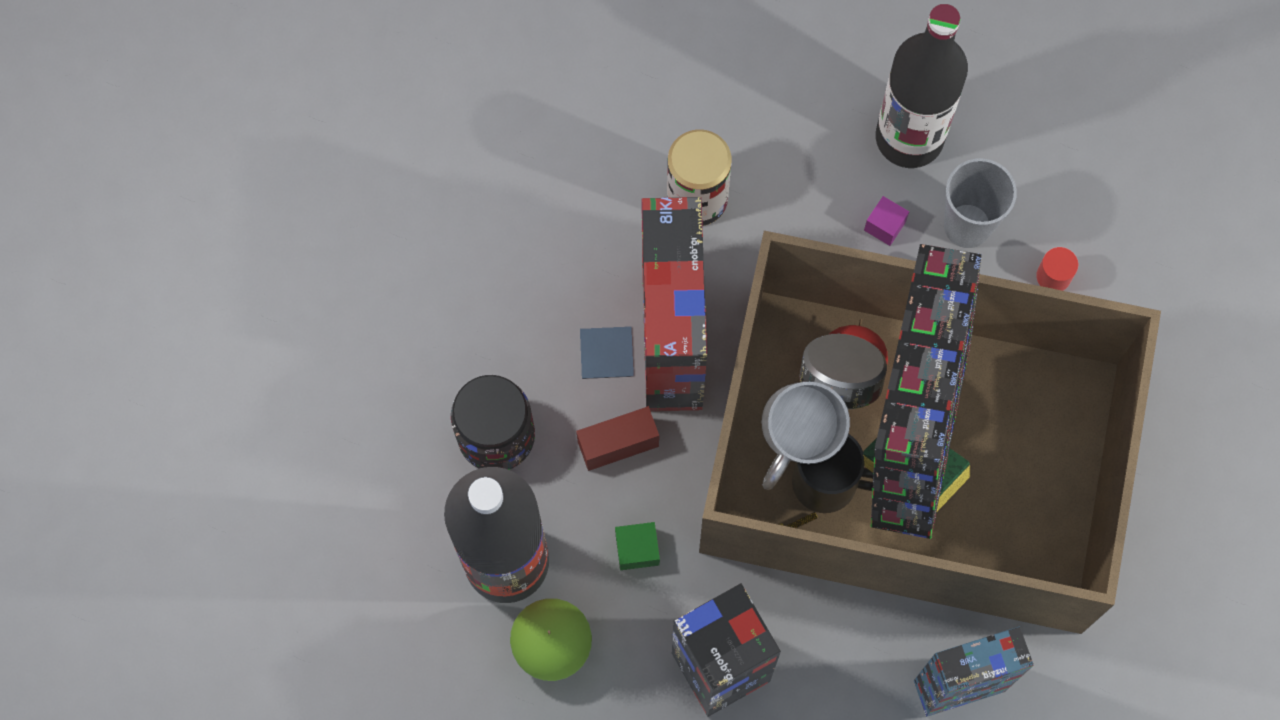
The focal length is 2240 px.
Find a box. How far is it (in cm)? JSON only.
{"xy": [673, 303], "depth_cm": 217.5}
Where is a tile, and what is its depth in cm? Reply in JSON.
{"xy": [606, 352], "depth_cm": 237.4}
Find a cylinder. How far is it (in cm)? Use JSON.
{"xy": [1057, 268], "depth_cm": 235.8}
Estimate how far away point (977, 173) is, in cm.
234.9
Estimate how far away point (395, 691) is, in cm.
227.7
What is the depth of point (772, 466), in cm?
219.9
